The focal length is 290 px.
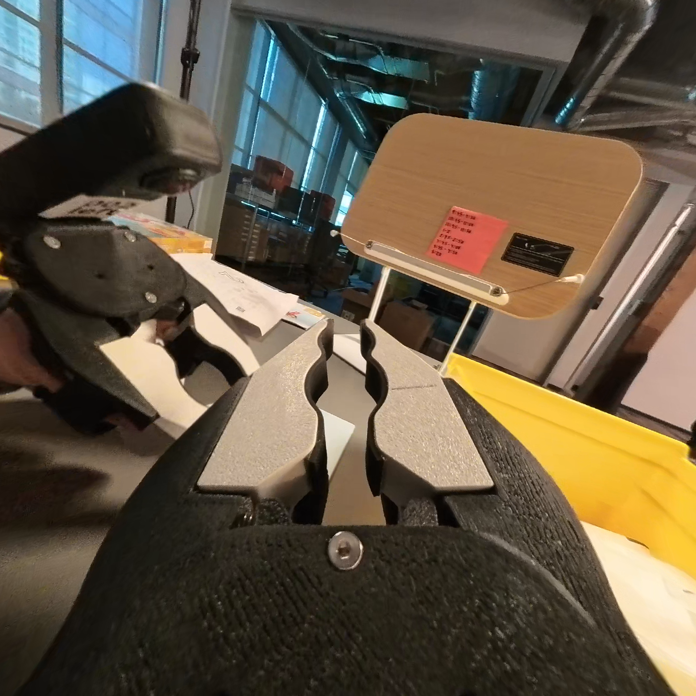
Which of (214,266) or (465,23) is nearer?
(214,266)

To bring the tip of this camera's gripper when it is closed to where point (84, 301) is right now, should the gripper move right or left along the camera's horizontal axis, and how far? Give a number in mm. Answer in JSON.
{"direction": "left", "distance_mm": 115}

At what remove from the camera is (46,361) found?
0.118 m

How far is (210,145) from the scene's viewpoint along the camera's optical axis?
125mm

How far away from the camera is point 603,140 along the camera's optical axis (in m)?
0.353

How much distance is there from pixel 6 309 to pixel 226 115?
3.918 metres

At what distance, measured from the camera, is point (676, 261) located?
2.085m

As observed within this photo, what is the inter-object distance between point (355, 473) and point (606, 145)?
0.474m

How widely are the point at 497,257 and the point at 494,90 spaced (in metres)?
4.182

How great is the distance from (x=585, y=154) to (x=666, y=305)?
266.0cm

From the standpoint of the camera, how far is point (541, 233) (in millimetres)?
368

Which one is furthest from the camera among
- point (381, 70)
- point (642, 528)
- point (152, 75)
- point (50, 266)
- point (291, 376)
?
point (381, 70)

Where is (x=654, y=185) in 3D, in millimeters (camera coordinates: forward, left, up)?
(3008, -3161, 1679)

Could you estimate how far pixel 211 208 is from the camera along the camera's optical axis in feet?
11.069

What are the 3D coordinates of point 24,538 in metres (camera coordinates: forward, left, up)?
(0.128, 0.142, -0.084)

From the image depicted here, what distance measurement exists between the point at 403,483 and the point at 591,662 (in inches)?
1.44

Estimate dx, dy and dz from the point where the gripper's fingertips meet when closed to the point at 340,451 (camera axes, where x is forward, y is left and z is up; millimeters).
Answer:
(96, 6, -102)

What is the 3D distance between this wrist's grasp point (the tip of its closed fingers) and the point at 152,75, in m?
3.996

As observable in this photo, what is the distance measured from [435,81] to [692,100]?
7.891 ft

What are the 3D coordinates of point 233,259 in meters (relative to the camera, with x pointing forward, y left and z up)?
(3.915, 1.533, 1.188)

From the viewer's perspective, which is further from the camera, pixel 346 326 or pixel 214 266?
pixel 346 326

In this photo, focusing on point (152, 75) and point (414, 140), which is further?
point (152, 75)

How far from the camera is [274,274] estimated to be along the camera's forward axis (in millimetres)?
4208

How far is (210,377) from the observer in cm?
27.6

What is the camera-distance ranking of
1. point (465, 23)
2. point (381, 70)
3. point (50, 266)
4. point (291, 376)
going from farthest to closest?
point (381, 70)
point (465, 23)
point (50, 266)
point (291, 376)

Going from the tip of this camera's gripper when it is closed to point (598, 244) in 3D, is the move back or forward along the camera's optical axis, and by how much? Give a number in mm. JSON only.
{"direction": "forward", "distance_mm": 190}

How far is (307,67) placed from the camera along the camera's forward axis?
3987 mm
